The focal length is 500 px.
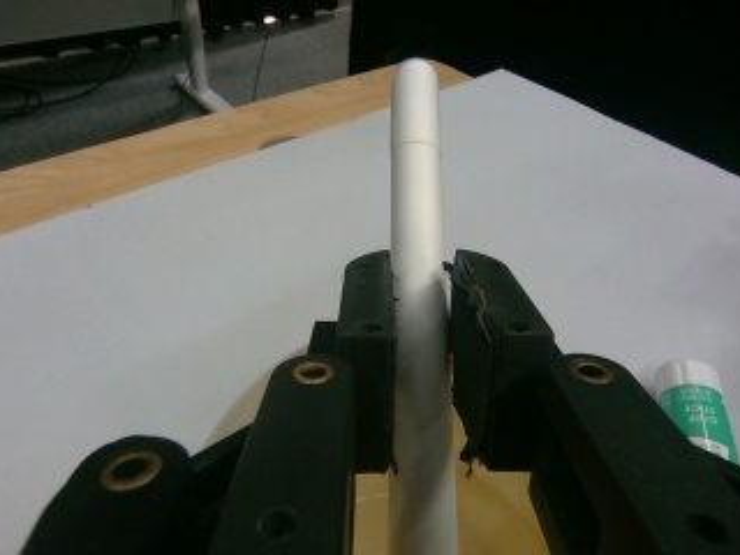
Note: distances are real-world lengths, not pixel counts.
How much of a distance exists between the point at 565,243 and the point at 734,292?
9.9cm

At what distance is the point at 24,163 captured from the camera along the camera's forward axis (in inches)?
53.78

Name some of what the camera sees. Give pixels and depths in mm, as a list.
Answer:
- white pen [417,197]: 96 mm
- thin white stick [417,232]: 94 mm

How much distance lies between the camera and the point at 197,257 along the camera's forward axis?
265 millimetres

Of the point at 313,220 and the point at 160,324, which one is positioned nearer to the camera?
the point at 160,324

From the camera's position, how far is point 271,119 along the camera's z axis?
42.2 centimetres

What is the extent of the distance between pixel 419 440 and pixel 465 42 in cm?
109.7

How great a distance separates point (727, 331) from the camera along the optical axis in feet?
0.872

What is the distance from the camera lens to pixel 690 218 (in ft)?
1.122

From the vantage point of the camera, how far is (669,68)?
2.335ft

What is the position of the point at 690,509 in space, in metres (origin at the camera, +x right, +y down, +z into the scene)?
(0.031, 0.022, 0.047)

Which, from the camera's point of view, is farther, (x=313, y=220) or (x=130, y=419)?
(x=313, y=220)

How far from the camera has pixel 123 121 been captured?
1.563 meters

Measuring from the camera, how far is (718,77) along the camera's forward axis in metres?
0.665

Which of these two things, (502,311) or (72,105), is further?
(72,105)

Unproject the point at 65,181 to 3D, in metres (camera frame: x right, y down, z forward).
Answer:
(-0.203, -0.064, 0.334)

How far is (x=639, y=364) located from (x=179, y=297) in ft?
0.743

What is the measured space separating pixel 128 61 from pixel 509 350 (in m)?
2.167
